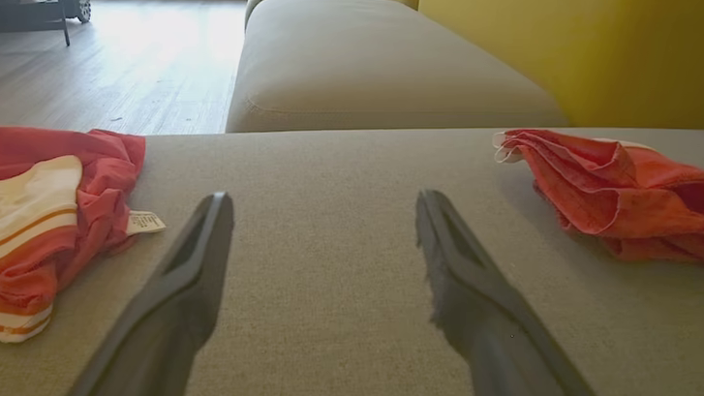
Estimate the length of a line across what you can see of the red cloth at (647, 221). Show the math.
Real span ≈ 7.5 cm
Edge pixels: (640, 259), (660, 154)
Span in the image = √((660 − 640)² + (259 − 154)²) = 107 px
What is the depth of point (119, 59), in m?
2.132
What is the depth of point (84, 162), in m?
0.406
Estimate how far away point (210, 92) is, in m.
1.799
